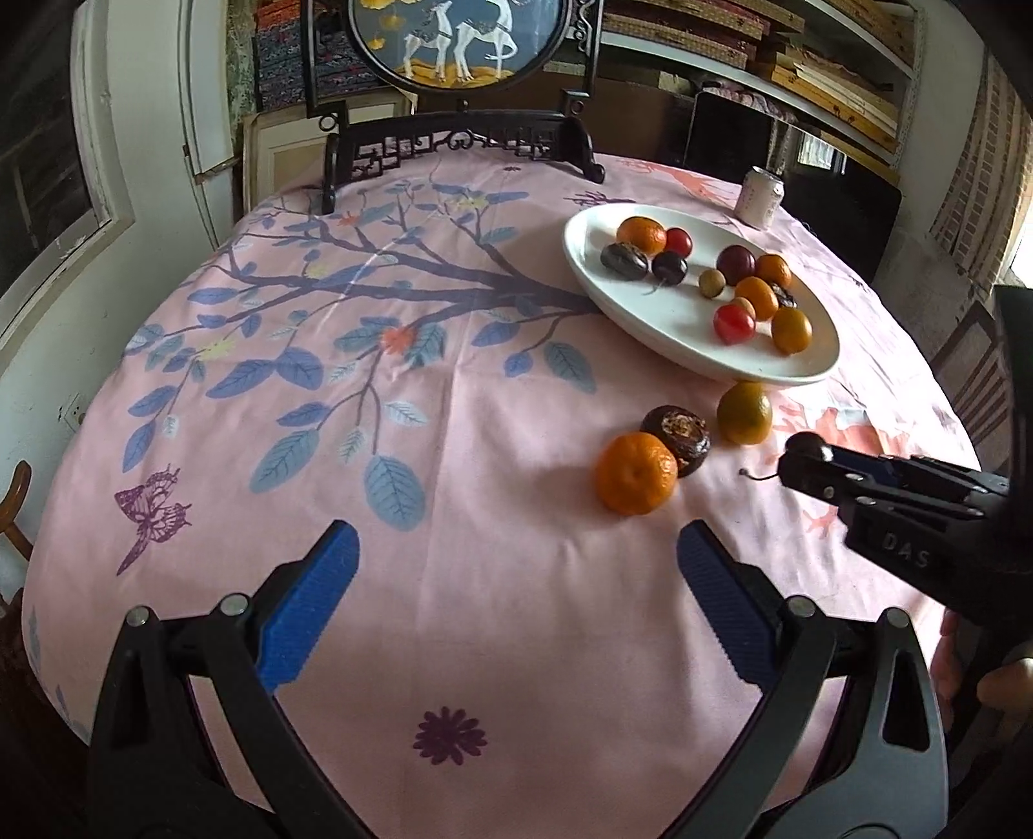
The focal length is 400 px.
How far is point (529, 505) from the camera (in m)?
0.182
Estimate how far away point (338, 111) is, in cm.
35.7
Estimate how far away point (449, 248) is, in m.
0.333
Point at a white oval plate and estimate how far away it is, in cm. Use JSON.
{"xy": [672, 321], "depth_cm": 27.6}
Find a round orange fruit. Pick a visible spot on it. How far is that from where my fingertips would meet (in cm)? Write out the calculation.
Where the fingertips would meet: pixel (516, 512), depth ≈ 13.1 cm
Round orange fruit: pixel (636, 470), depth ≈ 16.8 cm
Ahead = object depth - fingertip depth = 16.8 - 13.1 = 3.7 cm
Right of the fingertips ≈ 5.3 cm
Down from the fingertips ≈ -0.8 cm
Total distance = √(ahead² + right² + down²) = √(3.7² + 5.3² + (-0.8)²) = 6.5 cm
